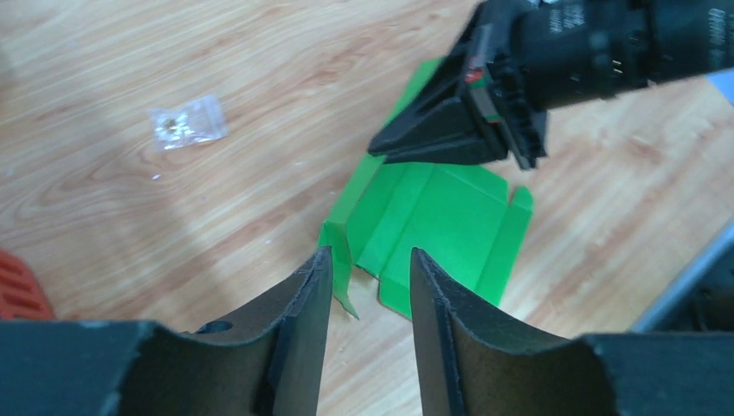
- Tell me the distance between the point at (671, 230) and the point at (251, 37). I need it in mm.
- Approximately 467 mm.
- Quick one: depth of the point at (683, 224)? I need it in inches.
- Depth: 15.2 in.
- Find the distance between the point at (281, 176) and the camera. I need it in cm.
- I'd estimate 32.7 cm.
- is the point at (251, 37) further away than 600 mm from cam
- no
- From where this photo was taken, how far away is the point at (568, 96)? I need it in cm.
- Somewhere near 19.6 cm.
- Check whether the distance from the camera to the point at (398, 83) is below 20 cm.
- no
